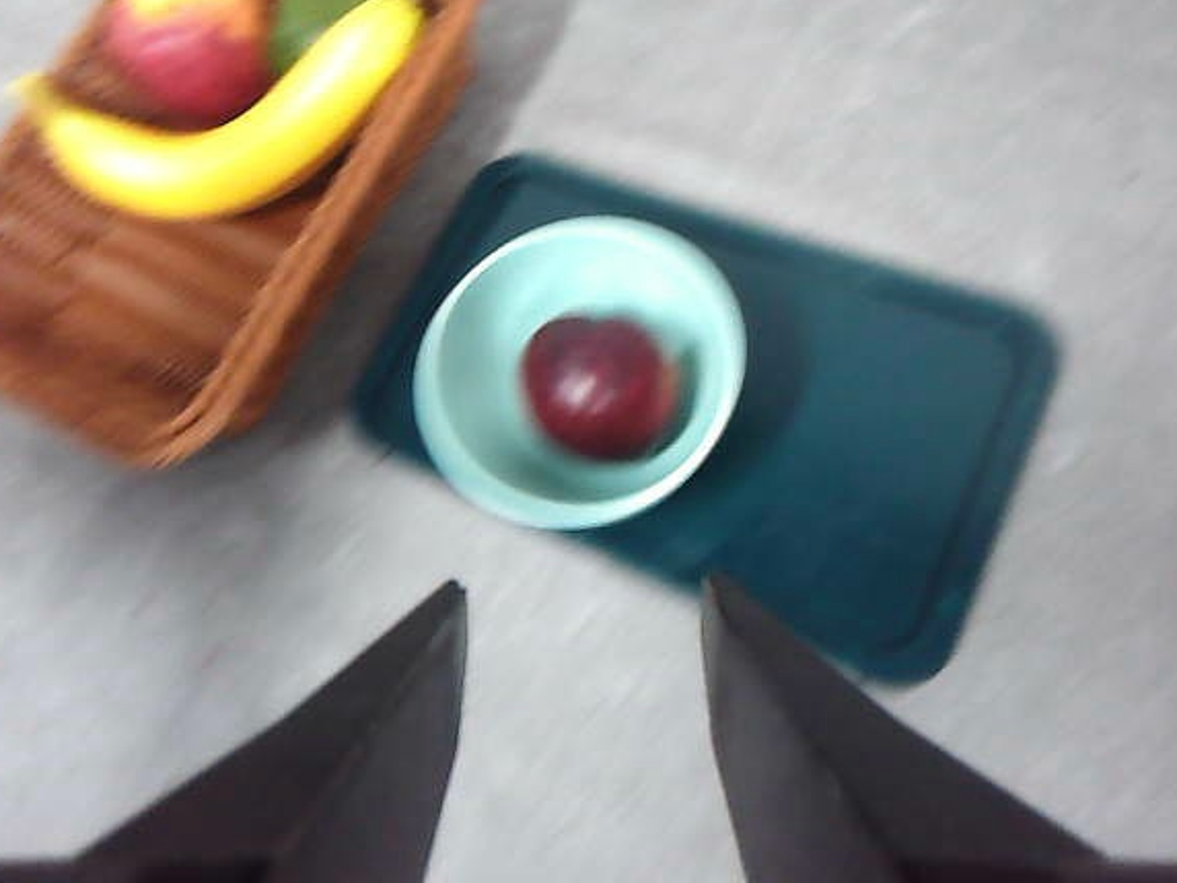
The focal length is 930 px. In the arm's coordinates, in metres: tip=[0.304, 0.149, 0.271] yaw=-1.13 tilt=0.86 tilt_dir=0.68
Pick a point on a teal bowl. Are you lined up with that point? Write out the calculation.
Teal bowl: pixel (474, 377)
Spot straight below the gripper: (757, 755)
Error right in the picture ≈ -0.097 m
Error up in the picture ≈ 0.139 m
Picture right, in the arm's axes = (cos(yaw), sin(yaw)) = (cos(-1.13), sin(-1.13)) = (0.427, -0.904)
Picture up, in the arm's axes = (-sin(yaw), cos(yaw)) = (0.904, 0.427)
Move = error right * picture right + error up * picture up = -0.097 * (0.427, -0.904) + 0.139 * (0.904, 0.427) = (0.084, 0.147) m
Goal = tip + move = (0.304, 0.149) + (0.084, 0.147) = (0.388, 0.296) m
Distance to move = sqrt(0.084^2 + 0.147^2) = 0.169 m
Lined up (within 0.02 m)? 0.169 >= 0.02, so no
